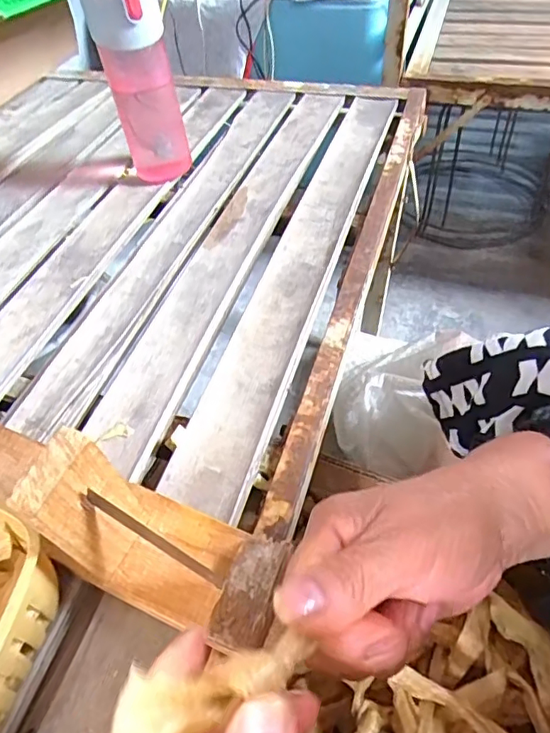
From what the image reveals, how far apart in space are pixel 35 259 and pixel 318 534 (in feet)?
1.43

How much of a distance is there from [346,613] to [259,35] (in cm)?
116.5

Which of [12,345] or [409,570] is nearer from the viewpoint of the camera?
[409,570]

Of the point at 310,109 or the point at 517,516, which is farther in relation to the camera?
the point at 310,109

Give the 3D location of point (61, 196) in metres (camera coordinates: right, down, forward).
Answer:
(-0.246, -0.196, 0.608)

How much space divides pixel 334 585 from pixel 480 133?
1523 mm

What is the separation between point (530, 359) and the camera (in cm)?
36.1

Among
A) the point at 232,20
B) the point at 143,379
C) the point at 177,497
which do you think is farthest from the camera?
the point at 232,20

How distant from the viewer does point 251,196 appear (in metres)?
0.58

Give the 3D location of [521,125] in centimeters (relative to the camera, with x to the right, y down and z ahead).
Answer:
(68.1, -66.9, 148.0)

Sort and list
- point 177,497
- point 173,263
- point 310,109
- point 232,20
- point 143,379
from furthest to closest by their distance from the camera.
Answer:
1. point 232,20
2. point 310,109
3. point 173,263
4. point 143,379
5. point 177,497

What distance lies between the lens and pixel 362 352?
0.86m

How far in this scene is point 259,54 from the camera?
43.77 inches

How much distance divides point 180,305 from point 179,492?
6.94 inches

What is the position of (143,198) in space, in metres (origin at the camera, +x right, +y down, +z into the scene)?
(-0.148, -0.190, 0.597)

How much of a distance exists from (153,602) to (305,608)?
0.448 ft

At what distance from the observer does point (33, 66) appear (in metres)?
0.84

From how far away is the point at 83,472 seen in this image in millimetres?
259

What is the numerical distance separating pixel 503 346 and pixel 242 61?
3.298ft

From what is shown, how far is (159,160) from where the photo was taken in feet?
1.93

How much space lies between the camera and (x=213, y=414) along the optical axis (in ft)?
1.34

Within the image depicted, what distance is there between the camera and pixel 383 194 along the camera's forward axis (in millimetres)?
579

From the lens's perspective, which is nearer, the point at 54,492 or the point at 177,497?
the point at 54,492
